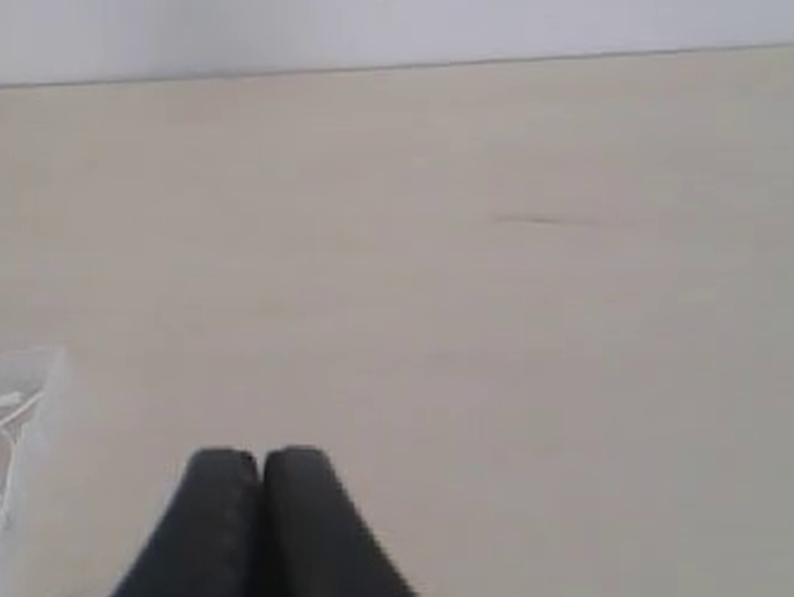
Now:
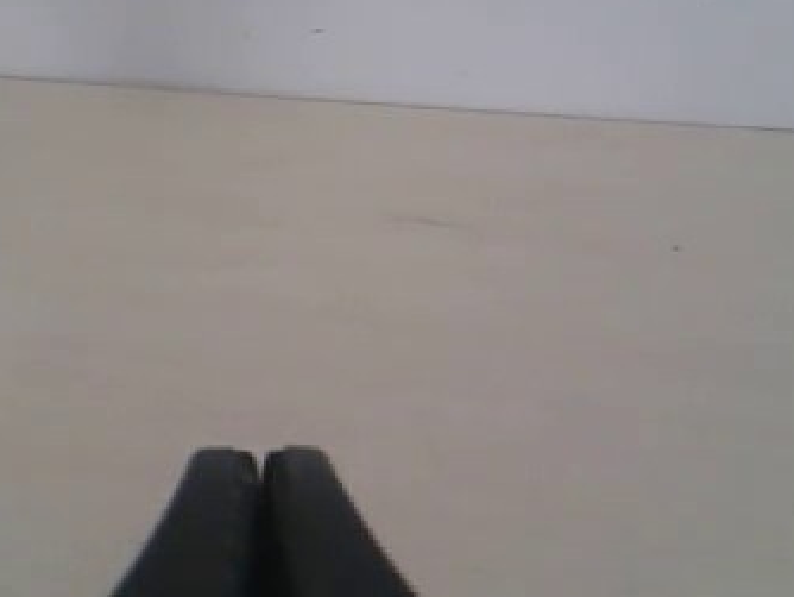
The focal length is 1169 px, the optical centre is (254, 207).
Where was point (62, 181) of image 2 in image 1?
[127, 225]
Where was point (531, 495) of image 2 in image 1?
[706, 590]
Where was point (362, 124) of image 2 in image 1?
[439, 103]
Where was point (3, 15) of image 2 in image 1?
[34, 31]
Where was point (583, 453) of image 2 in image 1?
[757, 522]
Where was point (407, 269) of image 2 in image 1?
[518, 294]
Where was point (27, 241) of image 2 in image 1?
[100, 309]
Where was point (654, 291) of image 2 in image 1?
out of view
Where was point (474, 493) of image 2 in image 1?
[640, 594]
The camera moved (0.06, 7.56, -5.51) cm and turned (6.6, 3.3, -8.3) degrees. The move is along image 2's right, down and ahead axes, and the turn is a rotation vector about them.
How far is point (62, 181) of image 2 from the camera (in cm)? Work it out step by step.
Same point in image 1: (127, 225)
Lens distortion: small
Corrected for the turn = (127, 225) rotated by (-6.6, -3.3, 8.3) degrees = (46, 337)
Disparity in y = 337 - 181 = 156 px
Pixels from centre = 337 - 207 = 130 px
Depth = (focal length × move down - pixels from centre × move ahead) / disparity = (1169 × 7.56 - 130 × (-5.51)) / 156 = (8837.64 - (-716.3)) / 156 = 9553.94 / 156 = 61.2 cm
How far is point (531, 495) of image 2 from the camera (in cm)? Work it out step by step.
Same point in image 1: (706, 590)
Lens distortion: small
Corrected for the turn = (706, 590) rotated by (-6.6, -3.3, 8.3) degrees = (579, 796)
Disparity in y = 796 - 495 = 301 px
Pixels from centre = 796 - 207 = 589 px
Depth = (focal length × move down - pixels from centre × move ahead) / disparity = (1169 × 7.56 - 589 × (-5.51)) / 301 = (8837.64 - (-3245.39)) / 301 = 12083.03 / 301 = 40.1 cm
